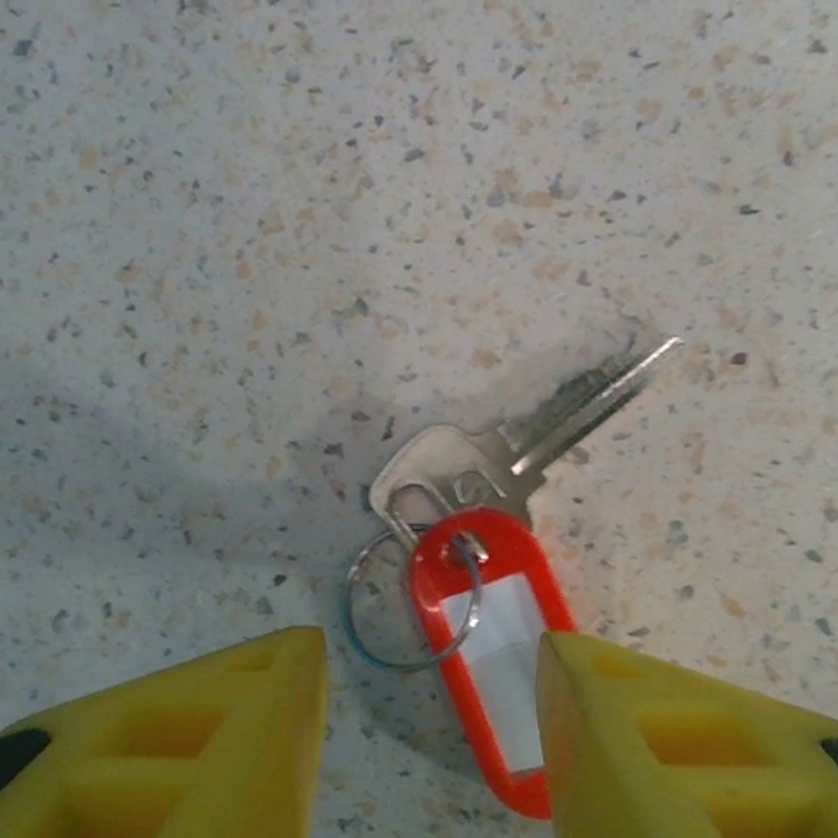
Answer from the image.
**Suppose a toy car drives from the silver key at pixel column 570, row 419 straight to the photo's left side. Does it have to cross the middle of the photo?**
yes

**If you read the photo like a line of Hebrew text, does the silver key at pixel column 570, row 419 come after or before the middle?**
before

